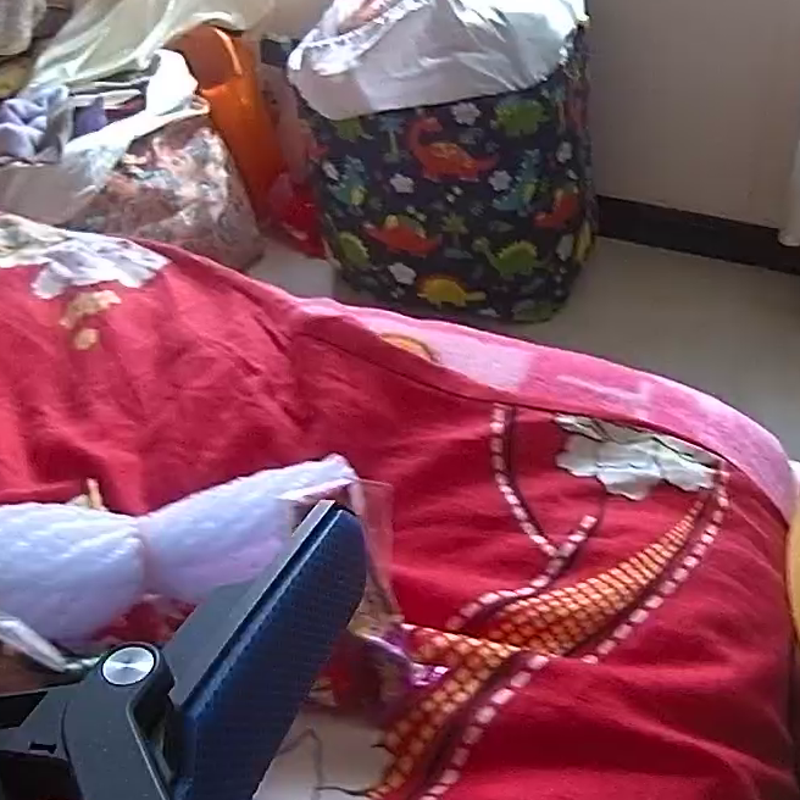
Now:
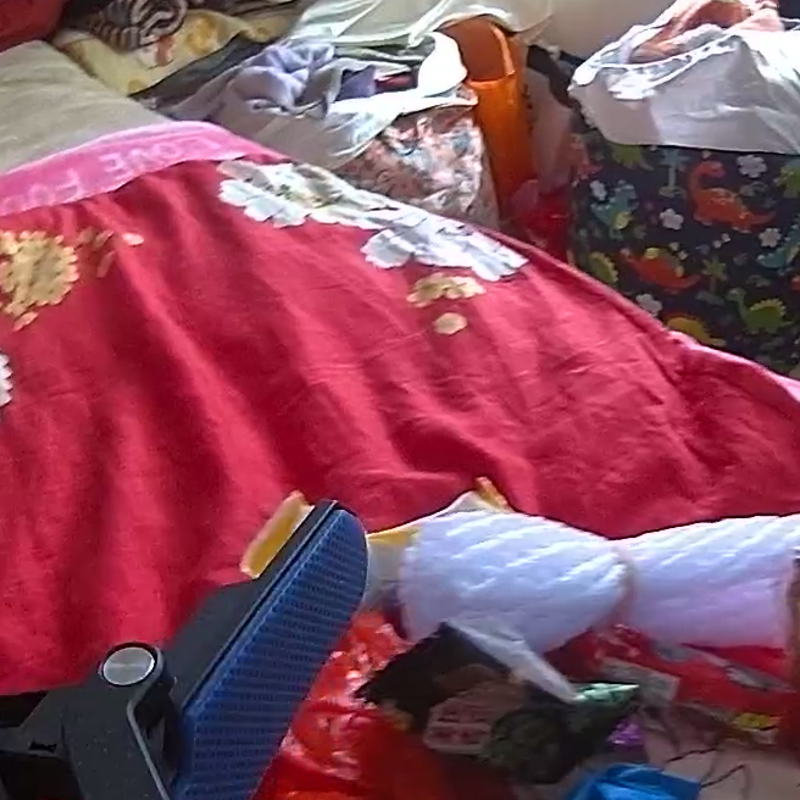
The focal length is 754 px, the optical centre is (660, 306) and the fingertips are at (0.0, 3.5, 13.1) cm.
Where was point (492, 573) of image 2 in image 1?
out of view
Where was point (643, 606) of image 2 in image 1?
[167, 576]
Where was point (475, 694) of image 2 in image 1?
out of view
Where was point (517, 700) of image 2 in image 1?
[23, 672]
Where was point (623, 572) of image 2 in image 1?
[137, 545]
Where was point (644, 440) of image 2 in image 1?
[239, 413]
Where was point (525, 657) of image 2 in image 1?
[16, 631]
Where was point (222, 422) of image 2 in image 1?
out of view
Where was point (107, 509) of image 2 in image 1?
out of view
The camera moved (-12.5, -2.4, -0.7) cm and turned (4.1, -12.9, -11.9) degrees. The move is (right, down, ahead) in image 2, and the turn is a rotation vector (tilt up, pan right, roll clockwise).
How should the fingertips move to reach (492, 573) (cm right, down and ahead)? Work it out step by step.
In image 1: out of view, so can't triangulate
Estimated depth ≈ 19.2 cm
Right of the camera ≈ -4.6 cm
Down from the camera ≈ 7.3 cm
From the fingertips = (right, down, depth) - fingertips = (-4.6, 7.3, 19.2) - (0.0, 3.5, 13.1) = (-4.6, 3.8, 6.1) cm
Would the fingertips close on that exact spot? no
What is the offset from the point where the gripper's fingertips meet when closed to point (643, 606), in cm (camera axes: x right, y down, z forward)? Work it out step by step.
In image 1: (167, 576)
Lens distortion: too large to triangulate
Estimated depth ≈ 23.3 cm
Right of the camera ≈ -0.6 cm
Down from the camera ≈ 9.8 cm
From the fingertips = (right, down, depth) - fingertips = (-0.6, 9.8, 23.3) - (0.0, 3.5, 13.1) = (-0.6, 6.3, 10.2) cm
Would the fingertips close on that exact spot? no
